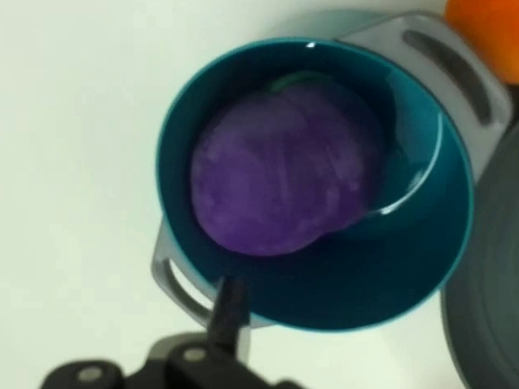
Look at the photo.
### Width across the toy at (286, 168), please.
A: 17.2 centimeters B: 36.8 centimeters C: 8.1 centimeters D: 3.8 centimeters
C

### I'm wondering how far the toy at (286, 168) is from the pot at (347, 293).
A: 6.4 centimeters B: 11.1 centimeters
A

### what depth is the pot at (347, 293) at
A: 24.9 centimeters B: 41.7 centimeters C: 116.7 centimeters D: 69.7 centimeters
A

